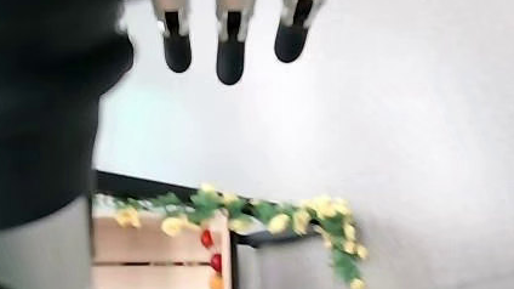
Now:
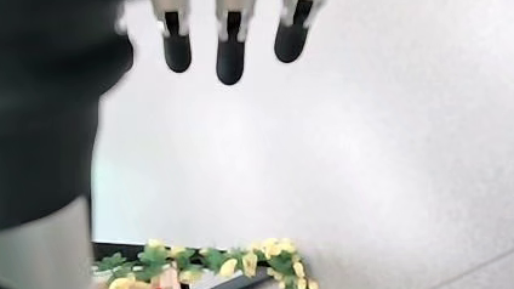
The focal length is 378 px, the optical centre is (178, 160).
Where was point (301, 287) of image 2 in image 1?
[348, 249]
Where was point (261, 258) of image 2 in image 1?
[313, 216]
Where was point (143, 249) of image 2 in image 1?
[196, 192]
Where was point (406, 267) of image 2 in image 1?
[473, 250]
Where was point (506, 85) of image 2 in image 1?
out of view
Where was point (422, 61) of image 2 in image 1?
out of view
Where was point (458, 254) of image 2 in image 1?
out of view
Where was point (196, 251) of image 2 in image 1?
[248, 201]
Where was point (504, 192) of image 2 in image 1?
out of view
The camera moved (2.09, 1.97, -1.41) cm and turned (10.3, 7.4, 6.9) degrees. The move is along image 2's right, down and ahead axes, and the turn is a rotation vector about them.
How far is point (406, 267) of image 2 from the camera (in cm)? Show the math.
Same point in image 1: (473, 250)
Lens distortion: small
Without the rotation = (473, 250) rotated by (-10.3, -7.4, -6.9) degrees = (425, 281)
Shift in x = 425 − 406 = 19 px
Pixels from centre = 425 − 178 = 247 px
Depth = (focal length × move right − pixels from centre × move ahead) ÷ shift = (378 × 2.09 − 247 × (-1.41)) ÷ 19 = (790.02 − (-348.27)) ÷ 19 = 1138.29 ÷ 19 = 59.9 cm
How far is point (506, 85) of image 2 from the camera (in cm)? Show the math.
Same point in image 1: out of view, so can't triangulate
Depth ≈ 55.4 cm
